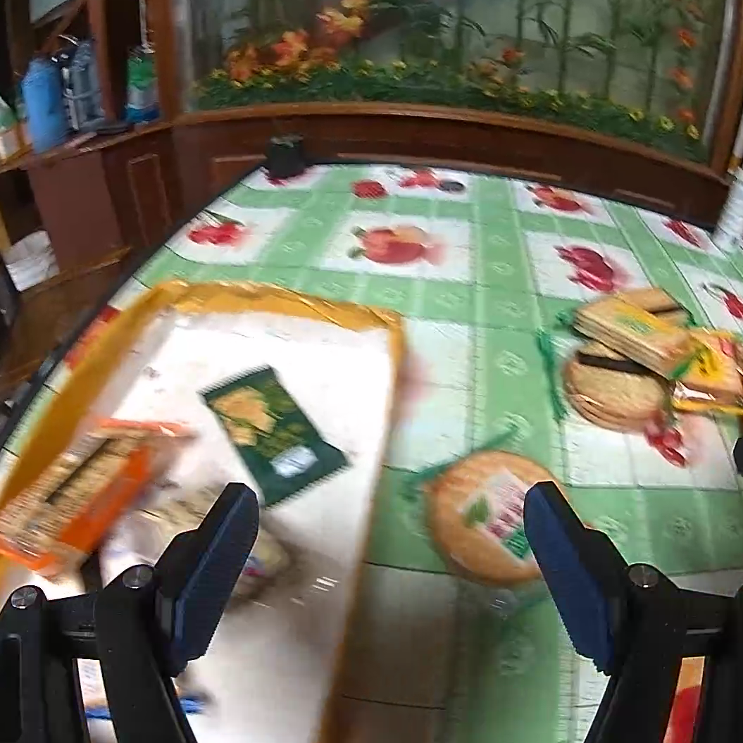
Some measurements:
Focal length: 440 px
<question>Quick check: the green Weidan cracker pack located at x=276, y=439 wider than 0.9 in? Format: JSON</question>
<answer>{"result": true}</answer>
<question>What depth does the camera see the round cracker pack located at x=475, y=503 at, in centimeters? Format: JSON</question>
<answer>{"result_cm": 20.2}</answer>
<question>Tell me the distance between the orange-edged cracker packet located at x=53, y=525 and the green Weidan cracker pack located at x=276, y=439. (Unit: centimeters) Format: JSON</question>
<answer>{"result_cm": 13.0}</answer>
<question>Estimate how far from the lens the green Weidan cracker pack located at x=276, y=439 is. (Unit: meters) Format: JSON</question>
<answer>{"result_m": 0.233}</answer>
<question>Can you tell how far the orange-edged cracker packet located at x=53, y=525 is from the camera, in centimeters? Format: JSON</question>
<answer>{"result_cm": 13.4}</answer>
